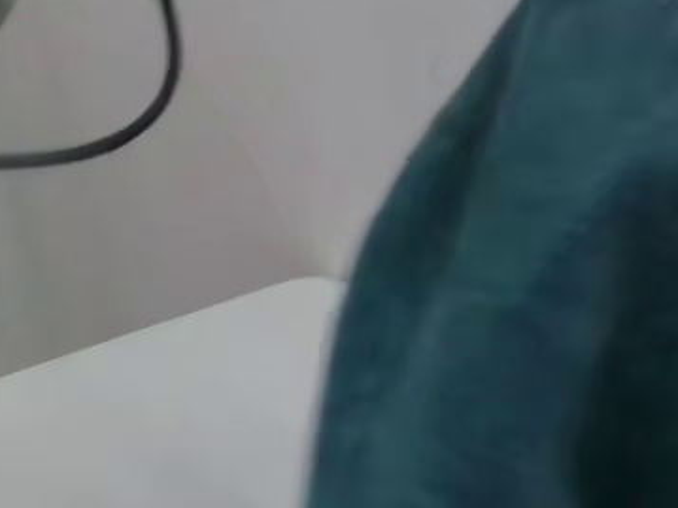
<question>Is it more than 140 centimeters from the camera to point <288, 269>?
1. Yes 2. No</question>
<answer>2</answer>
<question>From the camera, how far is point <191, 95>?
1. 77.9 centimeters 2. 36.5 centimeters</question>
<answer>1</answer>
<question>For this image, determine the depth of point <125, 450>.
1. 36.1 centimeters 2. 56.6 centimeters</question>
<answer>2</answer>
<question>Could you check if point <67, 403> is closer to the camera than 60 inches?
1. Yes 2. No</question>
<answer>1</answer>
